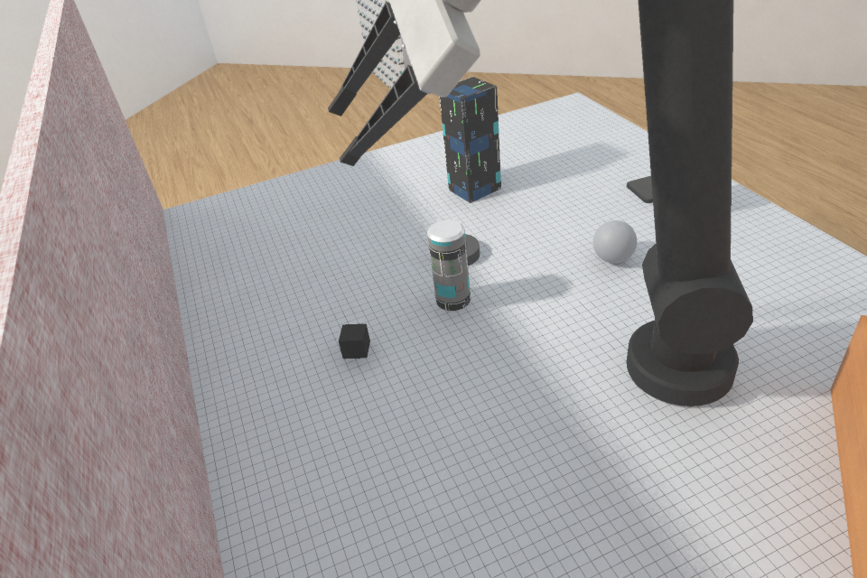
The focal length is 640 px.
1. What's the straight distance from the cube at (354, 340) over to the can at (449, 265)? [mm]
169
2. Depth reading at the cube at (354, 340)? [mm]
883
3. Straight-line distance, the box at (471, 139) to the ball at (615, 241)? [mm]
322
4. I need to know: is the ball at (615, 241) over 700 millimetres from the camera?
Yes.
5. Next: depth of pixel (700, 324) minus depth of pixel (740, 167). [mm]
-1957
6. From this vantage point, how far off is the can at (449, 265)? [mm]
902
